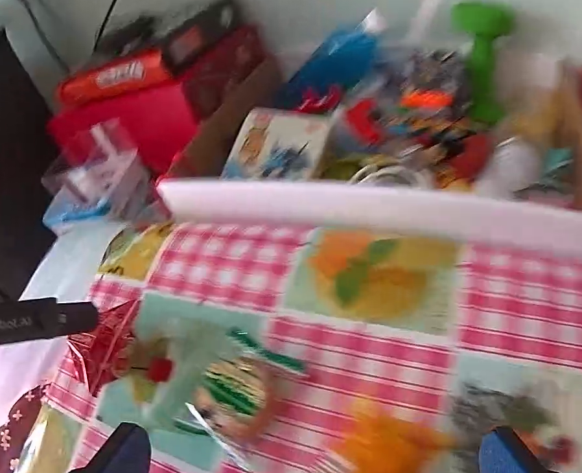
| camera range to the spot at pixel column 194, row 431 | 0.24 metres |
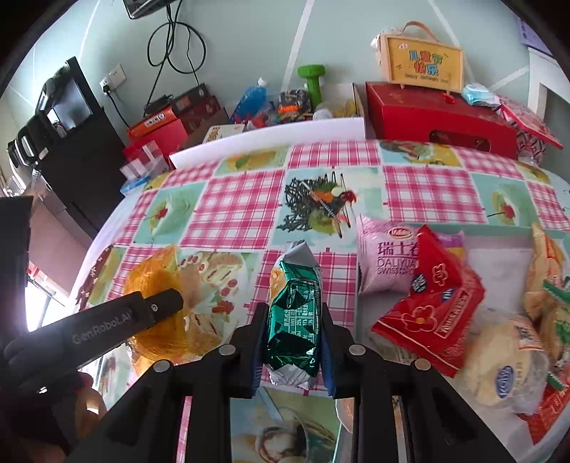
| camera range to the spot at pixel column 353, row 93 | 0.48 metres |
